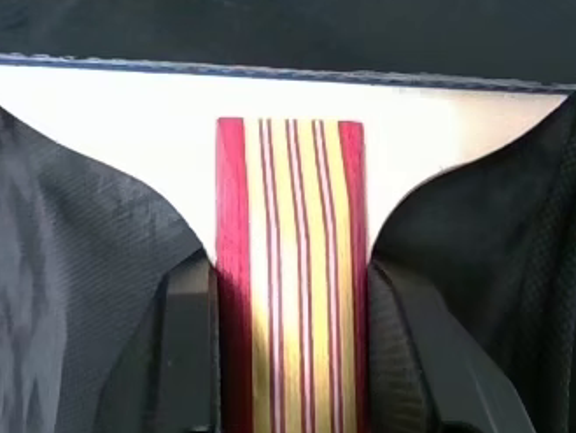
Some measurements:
Is the camera closer to the spot at pixel (461, 383) than to the spot at pixel (359, 46)?
A: No
B: Yes
Answer: B
distance from camera to the striped wooden handle near (289, 353)?
A: 0.111 metres
B: 0.051 metres
C: 0.239 metres
D: 0.516 metres
Answer: A
Camera distance of the spot at pixel (205, 125)?
A: 0.053 metres
B: 0.115 metres
Answer: B
